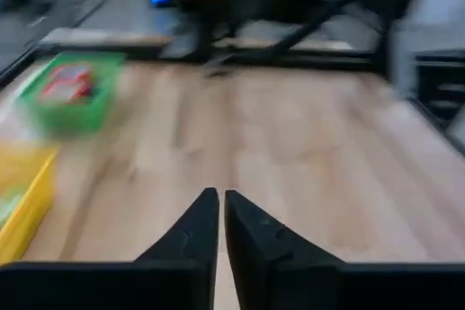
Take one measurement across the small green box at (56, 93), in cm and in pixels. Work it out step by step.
Real span ~ 13.7 cm
Edges: (22, 93), (113, 93)
Span in the image = 113 - 22 = 91 px
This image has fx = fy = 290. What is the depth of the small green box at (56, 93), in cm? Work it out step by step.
Depth = focal length * real span / span in the image = 290 * 13.7 / 91 = 43.7 cm
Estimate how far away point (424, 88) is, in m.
0.637
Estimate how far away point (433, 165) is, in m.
0.405
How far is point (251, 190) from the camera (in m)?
0.360
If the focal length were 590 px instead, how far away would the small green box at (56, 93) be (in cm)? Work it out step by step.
Depth = focal length * real span / span in the image = 590 * 13.7 / 91 = 88.8 cm
